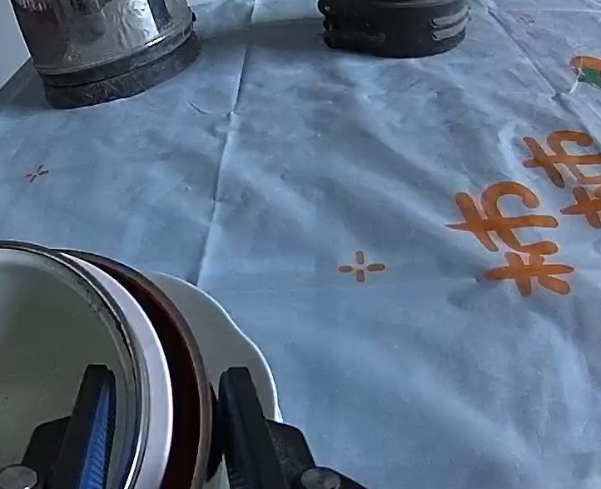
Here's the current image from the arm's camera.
Q: What's the range from the camera to the printed tablecloth at (x=449, y=177)?
A) 665 millimeters
B) 179 millimeters
C) 429 millimeters
D) 277 millimeters
A: D) 277 millimeters
Q: Between point (x=50, y=42) and point (x=360, y=373), which is at greater depth?
A) point (x=360, y=373)
B) point (x=50, y=42)
A: B) point (x=50, y=42)
Q: Quick one: depth of point (x=93, y=68)?
A) 970 millimeters
B) 249 millimeters
C) 392 millimeters
D) 616 millimeters
A: C) 392 millimeters
Q: Of point (x=350, y=155) and point (x=481, y=345), which lies nearer to the camera?
A) point (x=481, y=345)
B) point (x=350, y=155)
A: A) point (x=481, y=345)
Q: Let me know the depth of point (x=322, y=386).
A) 328 millimeters
B) 116 millimeters
C) 195 millimeters
A: C) 195 millimeters
Q: Depth reading at point (x=414, y=272)?
A) 459 millimeters
B) 906 millimeters
C) 232 millimeters
A: C) 232 millimeters
